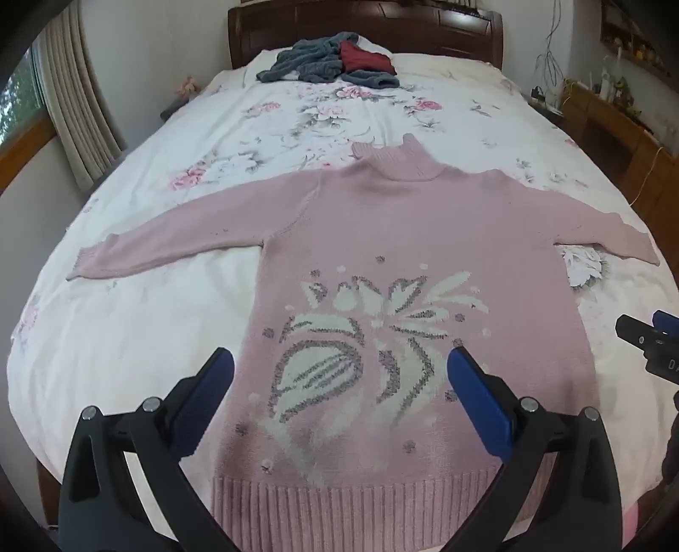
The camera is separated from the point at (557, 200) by 37.7 cm.
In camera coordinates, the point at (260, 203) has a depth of 39.9 cm.
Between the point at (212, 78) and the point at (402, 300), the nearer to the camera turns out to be the point at (402, 300).
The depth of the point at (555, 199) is 37.8 cm.
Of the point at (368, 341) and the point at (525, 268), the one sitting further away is the point at (525, 268).
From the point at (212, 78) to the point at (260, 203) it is 173.7 cm.
